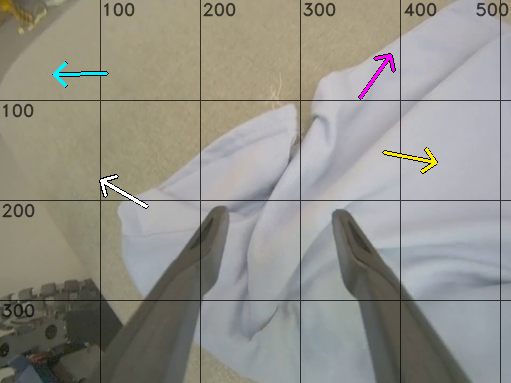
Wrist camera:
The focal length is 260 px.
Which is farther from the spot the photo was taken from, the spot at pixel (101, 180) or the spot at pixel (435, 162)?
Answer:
spot at pixel (101, 180)
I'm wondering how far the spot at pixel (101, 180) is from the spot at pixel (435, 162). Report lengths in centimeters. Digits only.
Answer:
28.2
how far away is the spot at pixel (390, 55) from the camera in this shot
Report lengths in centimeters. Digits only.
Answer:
21.5
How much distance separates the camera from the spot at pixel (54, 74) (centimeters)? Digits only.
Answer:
31.5
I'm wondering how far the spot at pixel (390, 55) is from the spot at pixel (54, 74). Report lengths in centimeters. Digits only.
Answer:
37.0
